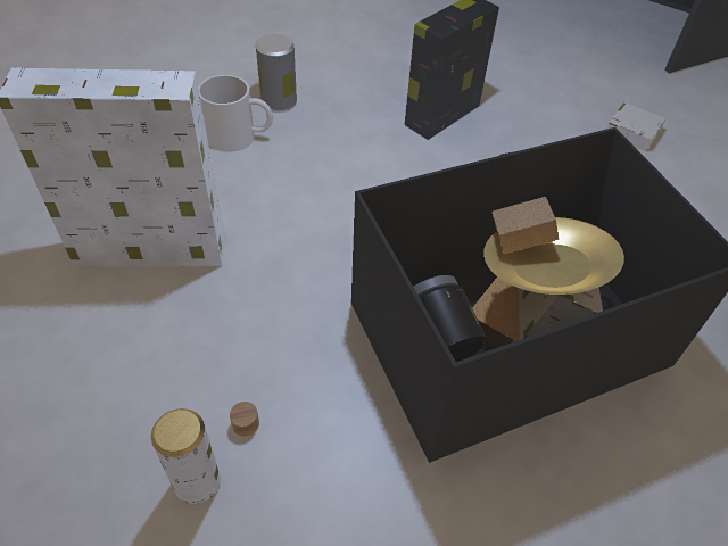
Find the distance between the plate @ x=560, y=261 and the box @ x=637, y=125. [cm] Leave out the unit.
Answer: 52.3
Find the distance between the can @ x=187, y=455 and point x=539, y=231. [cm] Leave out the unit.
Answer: 47.5
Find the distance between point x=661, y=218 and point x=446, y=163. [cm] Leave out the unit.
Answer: 41.5
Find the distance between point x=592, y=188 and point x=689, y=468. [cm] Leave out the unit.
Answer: 40.6
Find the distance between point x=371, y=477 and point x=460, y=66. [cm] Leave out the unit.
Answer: 70.3
